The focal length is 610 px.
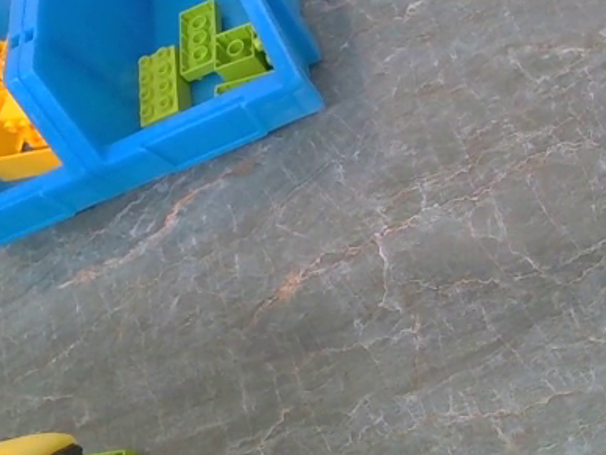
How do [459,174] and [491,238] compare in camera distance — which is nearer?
[491,238]

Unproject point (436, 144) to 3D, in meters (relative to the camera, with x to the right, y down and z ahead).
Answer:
(0.081, -0.050, 0.364)

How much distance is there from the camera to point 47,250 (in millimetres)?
479

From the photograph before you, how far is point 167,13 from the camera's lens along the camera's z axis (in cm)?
52.2

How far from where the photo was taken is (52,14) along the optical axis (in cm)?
41.0

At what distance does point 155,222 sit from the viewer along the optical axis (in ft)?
1.450

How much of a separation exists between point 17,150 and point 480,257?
392 millimetres

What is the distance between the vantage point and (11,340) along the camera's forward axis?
46.0cm

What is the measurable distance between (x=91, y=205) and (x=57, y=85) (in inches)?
4.45

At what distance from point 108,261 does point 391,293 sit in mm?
213

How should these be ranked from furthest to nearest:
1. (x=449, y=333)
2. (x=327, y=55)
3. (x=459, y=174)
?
(x=327, y=55), (x=459, y=174), (x=449, y=333)

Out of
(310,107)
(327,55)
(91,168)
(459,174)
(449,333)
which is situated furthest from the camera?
(327,55)

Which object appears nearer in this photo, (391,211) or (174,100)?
(391,211)

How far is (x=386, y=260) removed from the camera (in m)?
0.349

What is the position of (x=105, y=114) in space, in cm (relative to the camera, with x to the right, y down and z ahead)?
(-12.9, -7.4, 42.4)

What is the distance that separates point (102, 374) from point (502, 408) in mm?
256

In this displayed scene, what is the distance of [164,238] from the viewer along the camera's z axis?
1.418ft

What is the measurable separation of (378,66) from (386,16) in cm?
4.2

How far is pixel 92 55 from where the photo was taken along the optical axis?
1.421 ft

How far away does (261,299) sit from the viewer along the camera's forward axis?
1.239ft

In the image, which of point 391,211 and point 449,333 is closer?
point 449,333

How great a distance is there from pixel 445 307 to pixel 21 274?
1.072 feet

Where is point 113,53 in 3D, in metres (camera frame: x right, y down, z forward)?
(-0.134, -0.124, 0.458)
